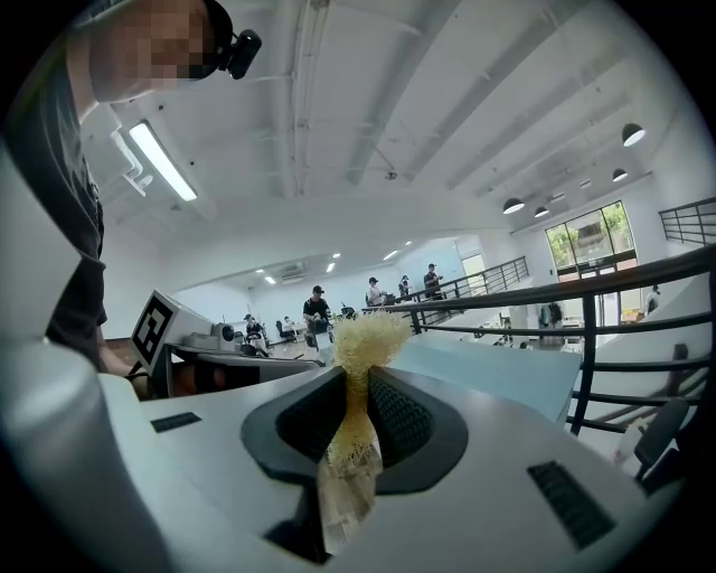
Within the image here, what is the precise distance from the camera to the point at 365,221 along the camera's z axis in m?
3.487

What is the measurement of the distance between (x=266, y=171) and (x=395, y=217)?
2820 millimetres

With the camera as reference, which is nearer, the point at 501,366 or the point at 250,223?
the point at 501,366

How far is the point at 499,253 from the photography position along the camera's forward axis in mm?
5047

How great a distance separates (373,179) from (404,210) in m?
1.060

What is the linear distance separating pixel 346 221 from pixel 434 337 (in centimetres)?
285.4

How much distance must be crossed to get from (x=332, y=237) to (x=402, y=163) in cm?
234.1

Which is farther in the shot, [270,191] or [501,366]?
[270,191]

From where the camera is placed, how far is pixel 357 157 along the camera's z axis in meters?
2.762

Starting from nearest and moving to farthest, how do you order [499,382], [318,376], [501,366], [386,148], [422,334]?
[318,376] < [499,382] < [501,366] < [422,334] < [386,148]

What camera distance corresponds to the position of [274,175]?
245.4cm

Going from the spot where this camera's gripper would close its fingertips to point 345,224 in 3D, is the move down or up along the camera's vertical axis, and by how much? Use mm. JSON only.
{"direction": "up", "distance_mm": 1312}

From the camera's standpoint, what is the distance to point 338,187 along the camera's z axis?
333.2cm

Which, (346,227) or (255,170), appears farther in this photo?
(346,227)

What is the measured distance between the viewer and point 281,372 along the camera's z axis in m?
0.122

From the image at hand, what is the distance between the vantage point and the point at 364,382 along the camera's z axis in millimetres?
101

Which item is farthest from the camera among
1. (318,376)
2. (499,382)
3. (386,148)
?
(386,148)

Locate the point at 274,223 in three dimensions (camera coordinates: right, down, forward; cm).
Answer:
(-154.8, -118.4, 291.3)

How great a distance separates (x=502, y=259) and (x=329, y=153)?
664.3 cm

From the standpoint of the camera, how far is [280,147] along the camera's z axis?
1.830 metres

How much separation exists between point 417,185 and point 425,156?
997mm

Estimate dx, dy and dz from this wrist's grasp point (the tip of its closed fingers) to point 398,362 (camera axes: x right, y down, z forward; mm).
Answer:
(287, 449, 920)

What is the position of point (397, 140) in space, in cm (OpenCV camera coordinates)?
(77.5, -270.0, 250.9)

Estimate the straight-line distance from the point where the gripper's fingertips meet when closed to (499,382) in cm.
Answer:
76.9

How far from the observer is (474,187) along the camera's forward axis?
4139mm

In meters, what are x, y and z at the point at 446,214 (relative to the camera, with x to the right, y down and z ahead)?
(2.573, -2.016, 4.218)

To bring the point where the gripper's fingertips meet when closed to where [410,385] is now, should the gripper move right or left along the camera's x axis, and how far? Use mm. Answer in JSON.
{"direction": "right", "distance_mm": 35}
